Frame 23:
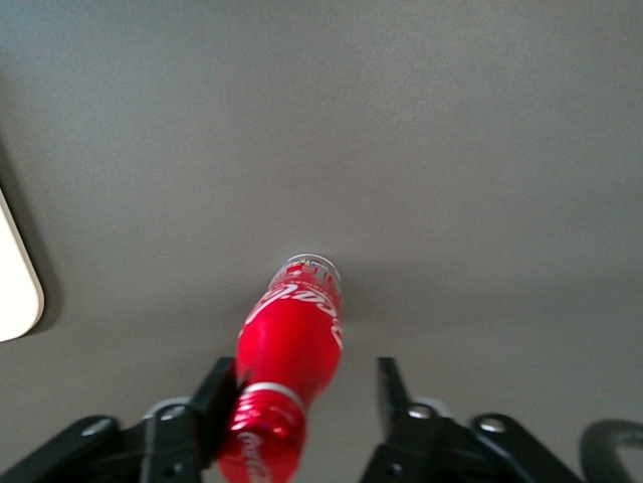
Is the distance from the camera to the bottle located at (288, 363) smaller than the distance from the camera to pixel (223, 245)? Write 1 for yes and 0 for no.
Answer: 1
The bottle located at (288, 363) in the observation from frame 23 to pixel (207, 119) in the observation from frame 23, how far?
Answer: That's roughly 0.20 meters.
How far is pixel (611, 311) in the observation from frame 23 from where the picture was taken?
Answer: Pixel (611, 311) in the observation from frame 23 sits about 0.29 meters away.
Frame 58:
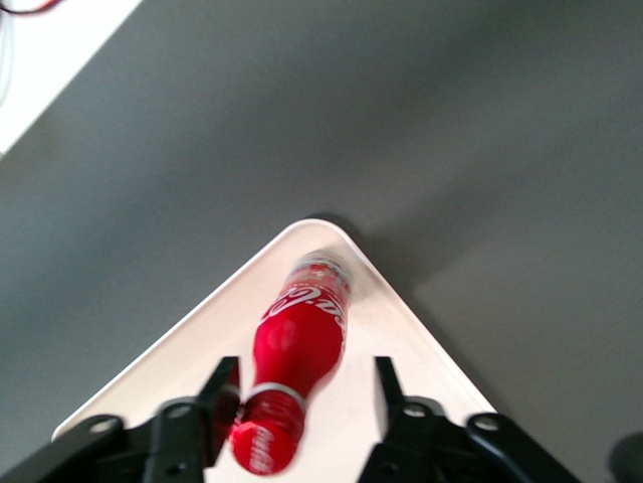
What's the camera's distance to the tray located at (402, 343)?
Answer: 0.31 meters, roughly.
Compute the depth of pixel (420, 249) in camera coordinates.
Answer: Depth: 0.30 meters.
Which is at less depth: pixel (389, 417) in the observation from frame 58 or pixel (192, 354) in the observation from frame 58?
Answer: Closer: pixel (389, 417) in the observation from frame 58
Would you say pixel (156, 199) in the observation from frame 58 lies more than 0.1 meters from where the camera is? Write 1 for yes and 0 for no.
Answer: 1
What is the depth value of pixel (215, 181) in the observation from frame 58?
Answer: Pixel (215, 181) in the observation from frame 58 sits about 0.31 meters away.
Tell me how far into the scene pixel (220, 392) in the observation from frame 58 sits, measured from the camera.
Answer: The camera is 0.13 meters from pixel (220, 392) in the observation from frame 58.
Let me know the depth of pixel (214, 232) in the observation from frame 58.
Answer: Looks like 0.32 meters.
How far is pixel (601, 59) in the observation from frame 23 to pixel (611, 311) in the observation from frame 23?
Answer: 0.18 meters
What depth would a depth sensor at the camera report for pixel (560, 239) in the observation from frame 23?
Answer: Maybe 0.29 meters.
